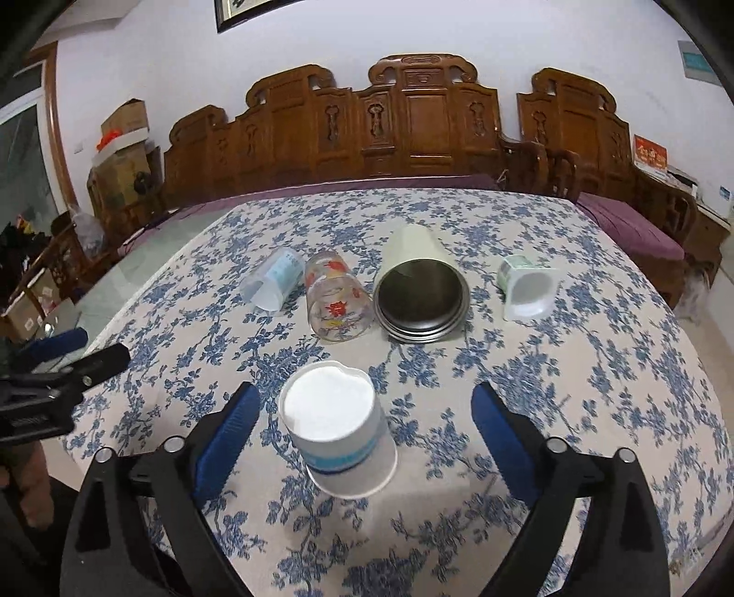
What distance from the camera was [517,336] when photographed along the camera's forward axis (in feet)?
0.87

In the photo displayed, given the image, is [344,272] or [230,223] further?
[230,223]

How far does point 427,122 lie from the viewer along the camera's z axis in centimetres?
108.9

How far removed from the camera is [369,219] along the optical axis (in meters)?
0.54

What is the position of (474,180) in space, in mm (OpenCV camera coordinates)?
(469, -556, 1068)

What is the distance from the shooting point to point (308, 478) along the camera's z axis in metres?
0.18

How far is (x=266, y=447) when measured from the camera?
204mm

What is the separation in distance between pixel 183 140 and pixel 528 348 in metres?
2.10

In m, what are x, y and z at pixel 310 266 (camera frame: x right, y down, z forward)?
(-0.064, -0.050, 0.318)

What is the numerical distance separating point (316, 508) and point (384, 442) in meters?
0.08

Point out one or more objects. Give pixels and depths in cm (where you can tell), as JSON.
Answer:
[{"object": "blue band", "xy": [340, 461]}, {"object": "small green-labelled tub", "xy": [528, 285], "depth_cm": 26.4}, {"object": "cream steel-lined tumbler", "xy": [420, 287], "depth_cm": 28.0}, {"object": "blue-flowered tablecloth", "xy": [574, 391], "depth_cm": 20.1}, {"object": "clear plastic cup", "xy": [273, 283]}]

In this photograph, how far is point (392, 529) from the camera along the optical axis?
0.15 metres

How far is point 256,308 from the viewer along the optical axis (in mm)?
352

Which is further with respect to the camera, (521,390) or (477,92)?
(477,92)

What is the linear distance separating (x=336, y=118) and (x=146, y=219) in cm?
137.9

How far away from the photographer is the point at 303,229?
54.0 cm

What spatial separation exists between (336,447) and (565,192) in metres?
0.95

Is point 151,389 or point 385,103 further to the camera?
point 385,103
